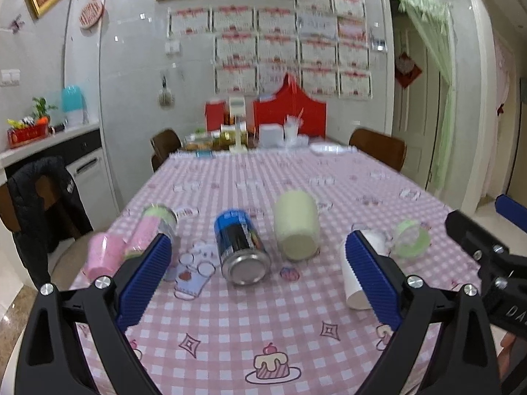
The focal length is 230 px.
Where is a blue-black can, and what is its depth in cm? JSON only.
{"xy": [244, 258], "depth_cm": 26.2}
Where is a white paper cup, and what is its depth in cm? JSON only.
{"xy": [356, 299], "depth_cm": 22.0}
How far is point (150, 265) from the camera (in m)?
0.09
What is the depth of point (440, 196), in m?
1.82
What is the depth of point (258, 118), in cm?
125.4
